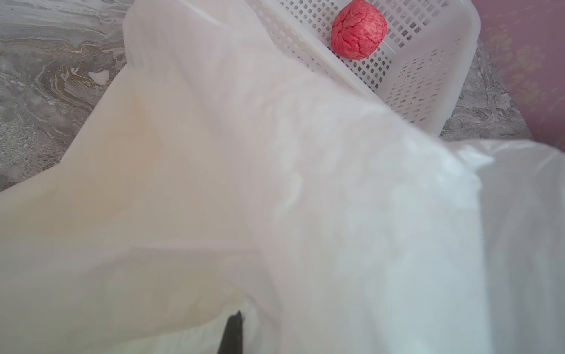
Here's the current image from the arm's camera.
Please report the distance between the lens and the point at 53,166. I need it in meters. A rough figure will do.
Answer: About 0.23 meters.
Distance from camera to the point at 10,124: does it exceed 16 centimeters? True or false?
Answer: true
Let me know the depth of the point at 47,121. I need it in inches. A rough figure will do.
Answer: The camera is 9 inches from the point at 47,121.
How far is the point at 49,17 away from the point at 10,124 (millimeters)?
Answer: About 127 millimeters apart.
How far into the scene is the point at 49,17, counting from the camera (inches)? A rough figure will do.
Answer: That's 10 inches.
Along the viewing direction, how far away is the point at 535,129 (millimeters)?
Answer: Estimated at 656 millimeters.
